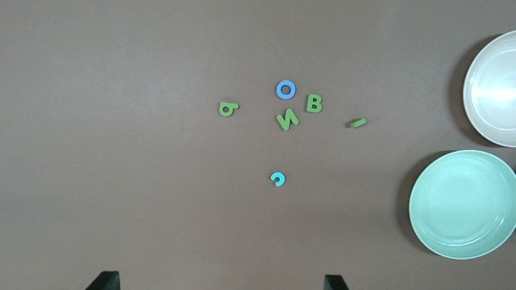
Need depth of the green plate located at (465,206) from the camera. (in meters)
About 0.629 meters.
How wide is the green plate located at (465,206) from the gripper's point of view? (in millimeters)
About 198 millimeters.
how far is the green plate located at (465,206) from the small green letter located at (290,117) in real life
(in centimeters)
About 36.1 centimeters.
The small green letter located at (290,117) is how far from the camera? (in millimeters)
About 615 millimeters.
